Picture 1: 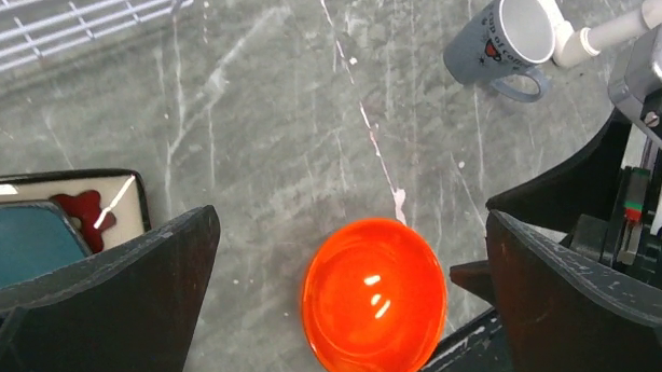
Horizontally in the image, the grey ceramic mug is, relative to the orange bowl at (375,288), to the right.
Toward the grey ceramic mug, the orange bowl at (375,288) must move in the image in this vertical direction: up.
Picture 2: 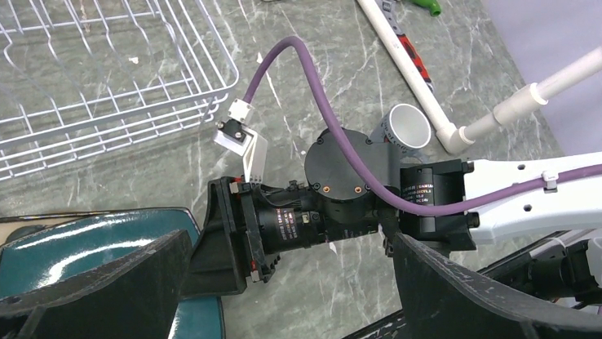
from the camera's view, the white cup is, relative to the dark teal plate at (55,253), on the right.
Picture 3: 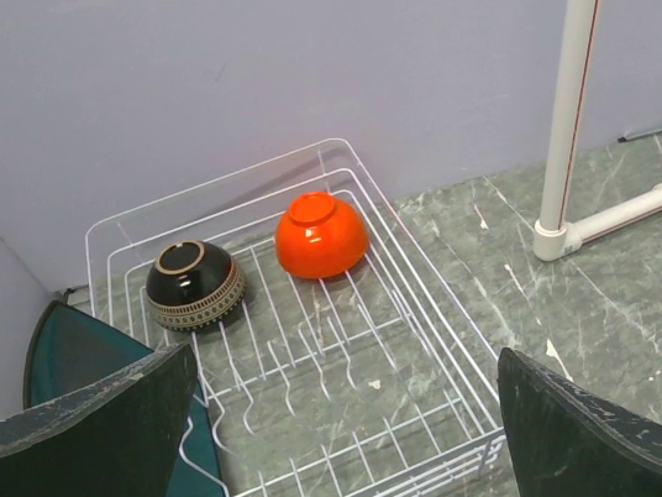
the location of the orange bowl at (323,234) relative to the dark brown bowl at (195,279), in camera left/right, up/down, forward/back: 5.2 inches to the right, 2.0 inches up and 0.9 inches forward
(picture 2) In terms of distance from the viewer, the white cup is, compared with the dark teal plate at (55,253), farther.
